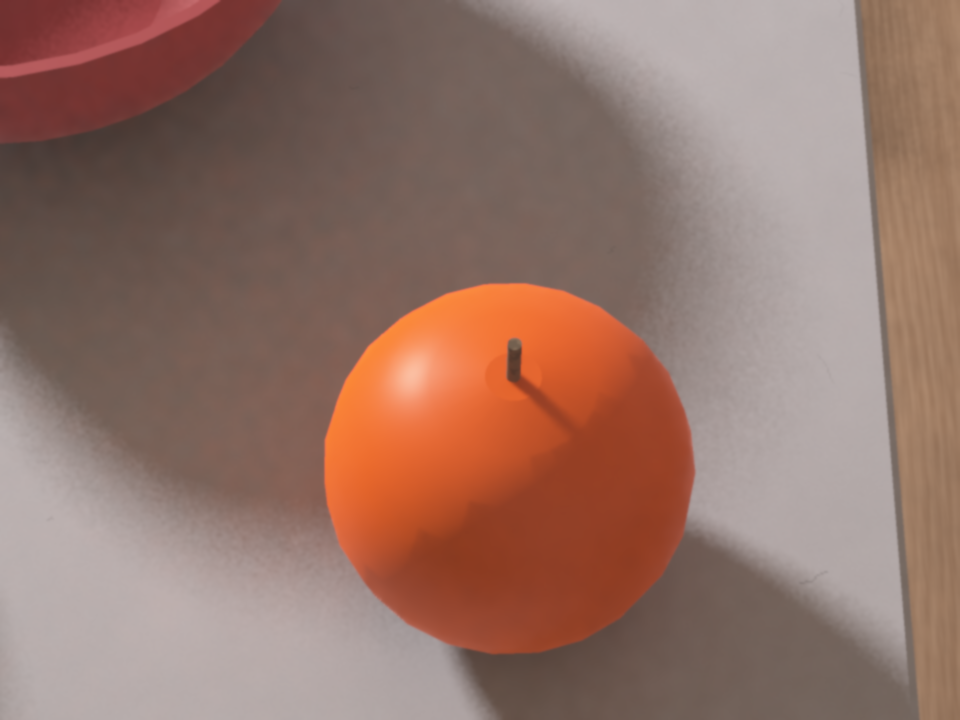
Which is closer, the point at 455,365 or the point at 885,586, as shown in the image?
the point at 455,365

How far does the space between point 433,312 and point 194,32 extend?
8.6 cm

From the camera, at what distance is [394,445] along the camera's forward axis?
0.328 m

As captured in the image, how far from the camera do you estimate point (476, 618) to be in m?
0.332

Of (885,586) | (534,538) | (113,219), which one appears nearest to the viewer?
(534,538)

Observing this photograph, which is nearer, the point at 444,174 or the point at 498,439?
the point at 498,439

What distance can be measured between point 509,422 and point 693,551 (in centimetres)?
7.3

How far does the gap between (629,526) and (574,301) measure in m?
0.044

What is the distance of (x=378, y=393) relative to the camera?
0.334 metres

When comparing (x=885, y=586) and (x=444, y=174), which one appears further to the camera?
(x=444, y=174)

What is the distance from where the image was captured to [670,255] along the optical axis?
1.376ft

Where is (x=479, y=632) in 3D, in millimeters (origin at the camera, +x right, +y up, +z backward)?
(0, -48, -336)

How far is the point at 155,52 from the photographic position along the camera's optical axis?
0.382 m

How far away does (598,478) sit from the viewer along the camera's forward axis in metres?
0.324

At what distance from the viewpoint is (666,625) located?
0.371m

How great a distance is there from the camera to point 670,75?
0.448 m

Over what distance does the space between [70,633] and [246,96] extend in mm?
138

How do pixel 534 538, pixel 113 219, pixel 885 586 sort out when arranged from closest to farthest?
1. pixel 534 538
2. pixel 885 586
3. pixel 113 219

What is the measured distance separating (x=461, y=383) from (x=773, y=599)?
88 millimetres

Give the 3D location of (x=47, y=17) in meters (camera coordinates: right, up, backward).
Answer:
(-0.102, 0.081, -0.450)

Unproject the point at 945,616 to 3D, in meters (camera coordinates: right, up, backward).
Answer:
(0.329, -0.181, -1.356)

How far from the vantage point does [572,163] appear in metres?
0.433
